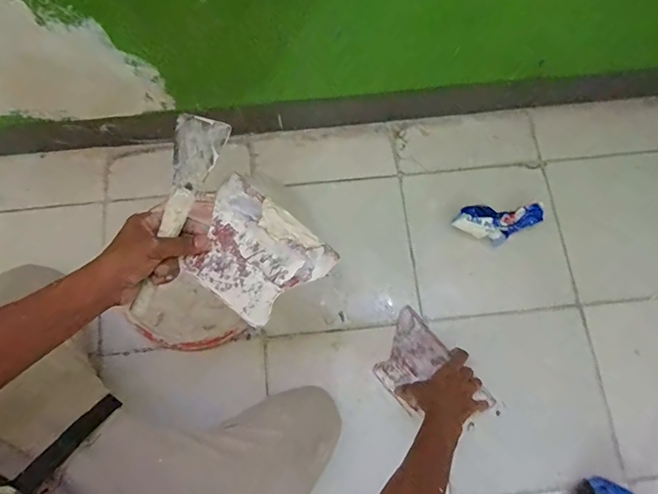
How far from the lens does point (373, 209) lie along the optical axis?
2.828ft

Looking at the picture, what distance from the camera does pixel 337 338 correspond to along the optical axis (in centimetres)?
80.9

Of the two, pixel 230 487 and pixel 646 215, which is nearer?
pixel 230 487

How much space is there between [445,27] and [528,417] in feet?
2.29

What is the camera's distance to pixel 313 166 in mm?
888

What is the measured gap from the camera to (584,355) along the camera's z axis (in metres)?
0.79

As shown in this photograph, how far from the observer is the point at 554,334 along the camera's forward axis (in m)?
0.83

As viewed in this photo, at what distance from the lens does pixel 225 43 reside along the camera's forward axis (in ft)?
2.36

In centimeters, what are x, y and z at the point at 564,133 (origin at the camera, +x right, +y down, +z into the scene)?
(50.3, -24.3, 94.0)

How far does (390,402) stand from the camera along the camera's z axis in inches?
30.25

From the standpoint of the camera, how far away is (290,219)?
0.55 metres

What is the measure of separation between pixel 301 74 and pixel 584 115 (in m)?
0.62

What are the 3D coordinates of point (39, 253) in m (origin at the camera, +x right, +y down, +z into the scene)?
(-0.565, 0.013, 0.858)

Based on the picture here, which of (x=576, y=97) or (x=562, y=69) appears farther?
(x=576, y=97)

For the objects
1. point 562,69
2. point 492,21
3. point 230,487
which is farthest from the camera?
point 562,69

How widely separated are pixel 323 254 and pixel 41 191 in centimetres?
67.9

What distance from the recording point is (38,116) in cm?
78.8

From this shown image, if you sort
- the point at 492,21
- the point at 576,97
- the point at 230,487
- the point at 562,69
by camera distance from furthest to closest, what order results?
the point at 576,97
the point at 562,69
the point at 492,21
the point at 230,487

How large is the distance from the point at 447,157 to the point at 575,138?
0.950 feet

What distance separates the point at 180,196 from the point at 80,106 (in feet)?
1.40

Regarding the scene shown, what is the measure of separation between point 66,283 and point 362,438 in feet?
1.75

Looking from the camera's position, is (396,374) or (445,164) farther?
(445,164)

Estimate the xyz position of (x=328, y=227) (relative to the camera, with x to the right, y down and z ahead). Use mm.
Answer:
(-1, -38, 853)
